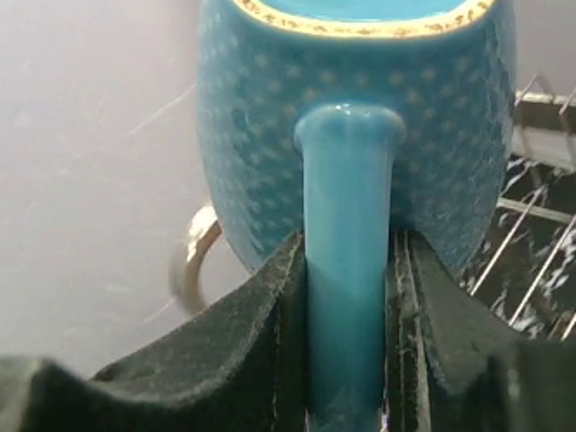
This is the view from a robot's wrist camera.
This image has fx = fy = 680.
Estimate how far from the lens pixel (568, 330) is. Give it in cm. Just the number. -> 67.2
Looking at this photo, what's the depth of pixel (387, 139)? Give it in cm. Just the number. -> 11.6
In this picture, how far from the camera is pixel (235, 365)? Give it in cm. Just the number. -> 7.4
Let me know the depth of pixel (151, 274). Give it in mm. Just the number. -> 817
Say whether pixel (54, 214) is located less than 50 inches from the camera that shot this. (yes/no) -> Yes
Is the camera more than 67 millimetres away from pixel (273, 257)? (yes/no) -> Yes
